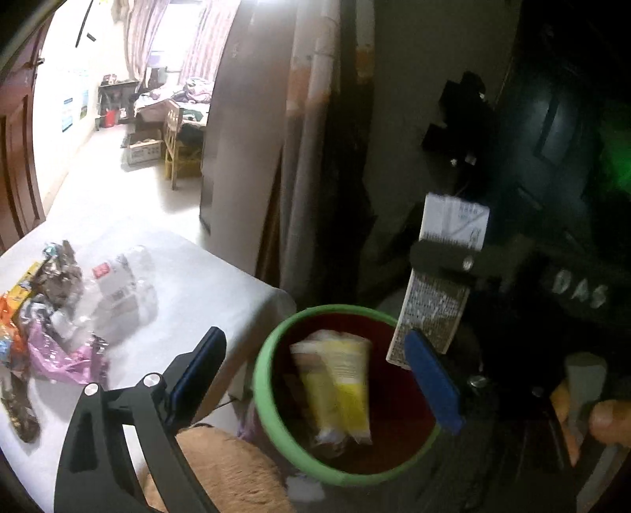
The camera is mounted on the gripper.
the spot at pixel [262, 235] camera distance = 39.6 centimetres
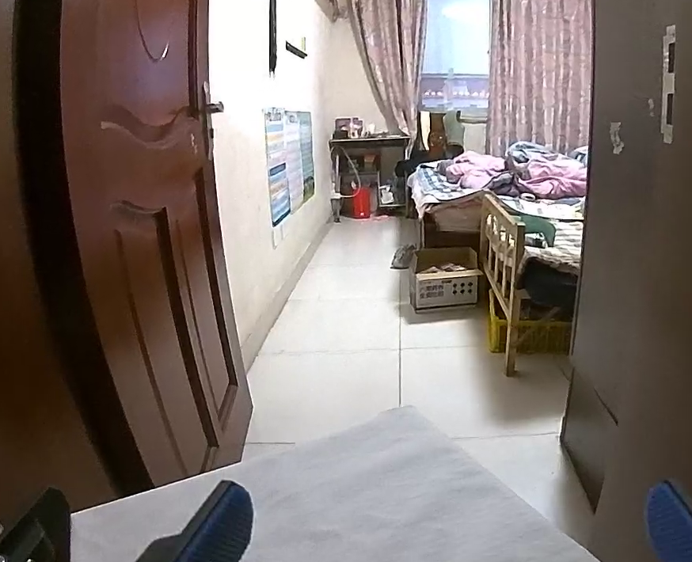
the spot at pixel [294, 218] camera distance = 274.8 centimetres
